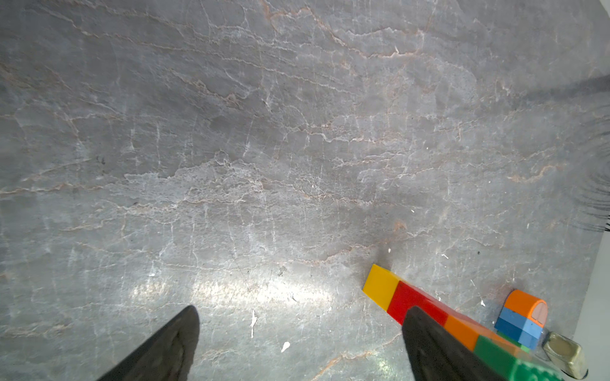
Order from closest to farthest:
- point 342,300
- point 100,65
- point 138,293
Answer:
point 100,65, point 138,293, point 342,300

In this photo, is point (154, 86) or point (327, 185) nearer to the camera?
point (154, 86)

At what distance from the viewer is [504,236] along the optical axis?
1.105 feet

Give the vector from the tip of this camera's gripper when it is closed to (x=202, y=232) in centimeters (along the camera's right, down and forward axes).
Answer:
(-8.1, -2.1, 7.5)

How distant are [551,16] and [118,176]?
1.860 ft

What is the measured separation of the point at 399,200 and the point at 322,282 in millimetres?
123

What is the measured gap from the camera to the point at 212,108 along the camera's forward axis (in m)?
0.163

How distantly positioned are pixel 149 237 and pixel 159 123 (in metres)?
0.079

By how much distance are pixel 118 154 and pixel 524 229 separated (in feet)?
1.797

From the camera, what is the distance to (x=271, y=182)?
0.612 ft

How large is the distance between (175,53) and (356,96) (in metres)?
0.154

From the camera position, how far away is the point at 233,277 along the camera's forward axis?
0.604 ft

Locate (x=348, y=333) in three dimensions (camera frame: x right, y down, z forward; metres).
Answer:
(0.052, 0.149, 0.240)

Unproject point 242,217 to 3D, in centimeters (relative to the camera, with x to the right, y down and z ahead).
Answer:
(-5.1, 1.9, 18.1)

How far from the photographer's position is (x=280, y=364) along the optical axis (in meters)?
0.212

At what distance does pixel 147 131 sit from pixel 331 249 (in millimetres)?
181

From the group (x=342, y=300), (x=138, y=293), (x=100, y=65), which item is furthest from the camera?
(x=342, y=300)

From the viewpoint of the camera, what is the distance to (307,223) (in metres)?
0.204

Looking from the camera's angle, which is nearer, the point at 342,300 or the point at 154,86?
the point at 154,86

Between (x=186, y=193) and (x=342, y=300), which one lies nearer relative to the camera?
(x=186, y=193)

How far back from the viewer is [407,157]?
0.242 meters

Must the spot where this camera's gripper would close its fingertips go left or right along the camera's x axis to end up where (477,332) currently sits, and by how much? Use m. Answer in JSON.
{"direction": "right", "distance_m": 0.109}

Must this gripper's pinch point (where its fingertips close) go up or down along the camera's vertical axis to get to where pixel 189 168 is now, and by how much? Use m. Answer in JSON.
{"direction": "up", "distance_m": 0.068}

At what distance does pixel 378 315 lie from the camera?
25.4 centimetres

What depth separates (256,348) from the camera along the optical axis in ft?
0.658

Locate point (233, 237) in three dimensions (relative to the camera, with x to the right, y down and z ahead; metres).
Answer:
(-0.058, 0.035, 0.180)

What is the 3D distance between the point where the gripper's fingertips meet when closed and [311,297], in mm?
131
